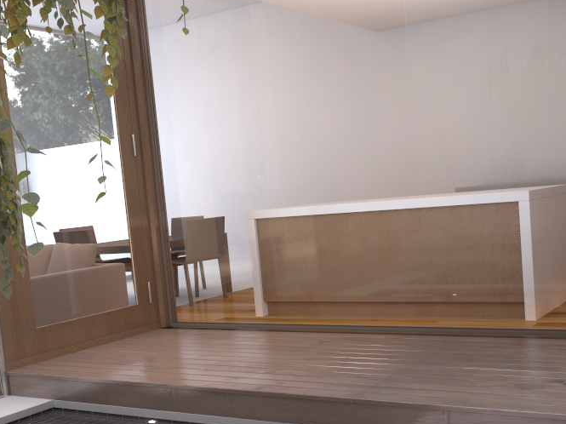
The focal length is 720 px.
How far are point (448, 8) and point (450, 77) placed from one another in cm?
35

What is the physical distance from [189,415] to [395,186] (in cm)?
160

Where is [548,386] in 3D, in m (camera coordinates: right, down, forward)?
(1.04, 0.69, 2.65)

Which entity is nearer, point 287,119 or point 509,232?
point 509,232

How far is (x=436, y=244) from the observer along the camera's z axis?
12.7ft

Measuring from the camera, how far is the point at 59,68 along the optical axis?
188 inches

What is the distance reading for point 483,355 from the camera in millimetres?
3273

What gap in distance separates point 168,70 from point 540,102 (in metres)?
2.61

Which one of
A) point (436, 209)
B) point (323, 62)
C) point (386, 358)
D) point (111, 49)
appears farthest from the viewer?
point (323, 62)

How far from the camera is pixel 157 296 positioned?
520cm

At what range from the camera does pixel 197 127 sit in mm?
4932

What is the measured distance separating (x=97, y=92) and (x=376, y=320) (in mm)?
2341

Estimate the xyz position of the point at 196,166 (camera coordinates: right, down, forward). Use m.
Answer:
(-0.55, -0.30, 4.97)

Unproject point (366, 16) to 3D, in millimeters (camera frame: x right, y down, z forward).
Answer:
(446, -1092, 4055)

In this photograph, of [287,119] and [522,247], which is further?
[287,119]

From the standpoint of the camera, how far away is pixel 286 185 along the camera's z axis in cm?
450

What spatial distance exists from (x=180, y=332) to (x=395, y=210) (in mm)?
1772

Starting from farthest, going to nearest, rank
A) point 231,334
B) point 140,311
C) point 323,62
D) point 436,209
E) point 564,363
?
point 140,311 > point 231,334 > point 323,62 > point 436,209 > point 564,363

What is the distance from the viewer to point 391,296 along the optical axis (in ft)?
13.4

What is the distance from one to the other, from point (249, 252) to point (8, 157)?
3.06 m

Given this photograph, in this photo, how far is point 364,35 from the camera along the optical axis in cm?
407

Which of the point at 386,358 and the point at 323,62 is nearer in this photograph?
the point at 386,358

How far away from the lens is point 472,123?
12.1 ft
